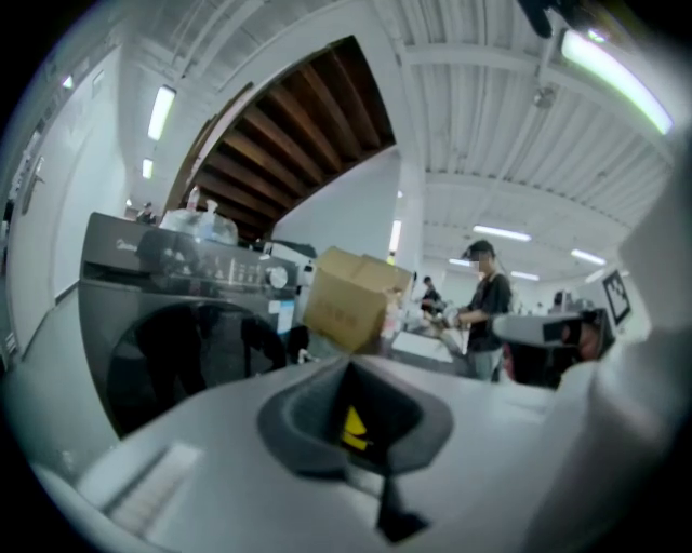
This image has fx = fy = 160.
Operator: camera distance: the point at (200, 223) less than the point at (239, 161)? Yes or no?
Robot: yes
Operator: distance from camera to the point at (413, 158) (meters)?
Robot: 1.55
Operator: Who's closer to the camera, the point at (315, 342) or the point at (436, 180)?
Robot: point at (315, 342)
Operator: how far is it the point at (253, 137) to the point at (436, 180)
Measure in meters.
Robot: 2.31
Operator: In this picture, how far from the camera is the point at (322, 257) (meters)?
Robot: 1.13
